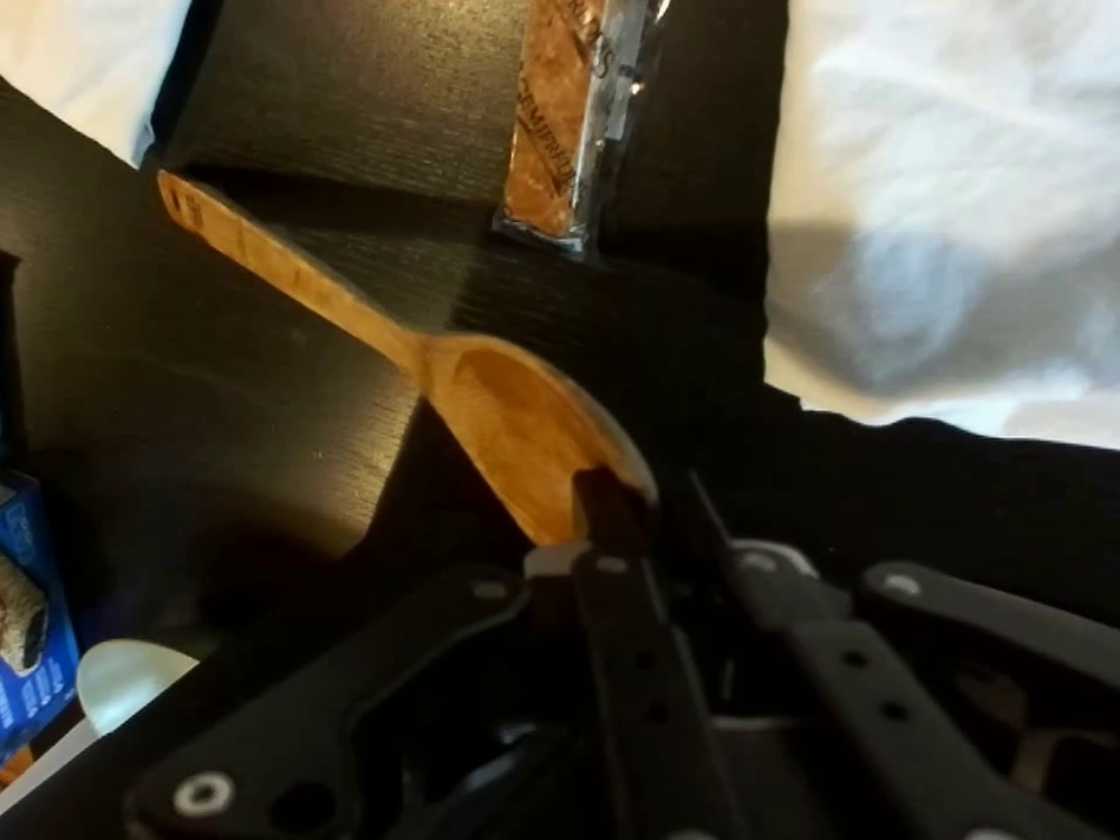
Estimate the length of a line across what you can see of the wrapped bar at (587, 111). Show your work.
Physical size ≈ 4.0 cm
Edge pixels: (517, 92), (631, 124)
Apparent size = √((631 − 517)² + (124 − 92)²) = 118 px
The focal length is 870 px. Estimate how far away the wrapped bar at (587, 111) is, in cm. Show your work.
Depth = focal length × physical size / apparent size = 870 × 4.0 / 118 = 29.5 cm
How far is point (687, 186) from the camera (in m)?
0.298
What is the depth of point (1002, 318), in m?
0.252
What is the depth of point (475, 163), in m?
0.324
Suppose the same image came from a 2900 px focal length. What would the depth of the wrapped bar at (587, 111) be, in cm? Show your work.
Depth = focal length × physical size / apparent size = 2900 × 4.0 / 118 = 98.3 cm
